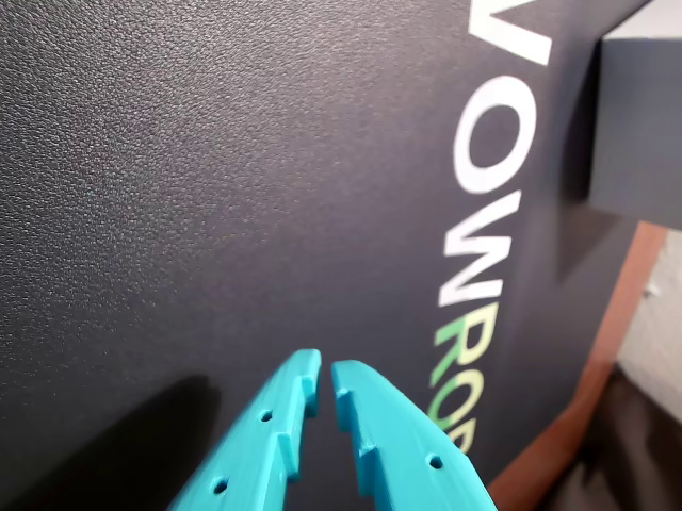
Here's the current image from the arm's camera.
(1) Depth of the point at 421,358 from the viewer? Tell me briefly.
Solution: I'd say 23.3 cm.
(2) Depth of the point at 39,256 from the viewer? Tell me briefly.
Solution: I'd say 10.3 cm.
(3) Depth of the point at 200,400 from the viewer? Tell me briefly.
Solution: I'd say 15.0 cm.
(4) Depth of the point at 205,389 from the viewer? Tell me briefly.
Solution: I'd say 14.9 cm.
